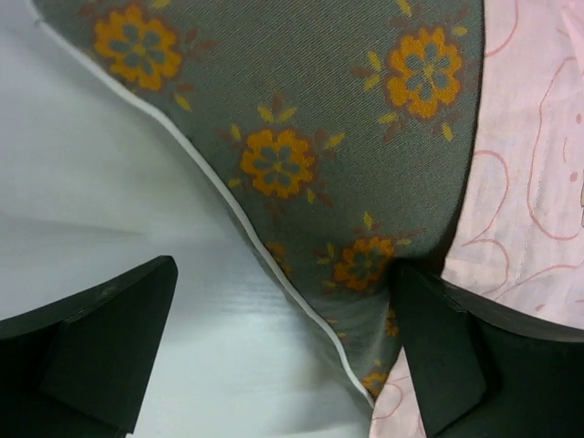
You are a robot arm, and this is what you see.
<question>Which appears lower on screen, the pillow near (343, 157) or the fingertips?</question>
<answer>the fingertips</answer>
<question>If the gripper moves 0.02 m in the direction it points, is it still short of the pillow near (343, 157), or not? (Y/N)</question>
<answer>N</answer>
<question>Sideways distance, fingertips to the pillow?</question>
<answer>0.021 m to the right</answer>
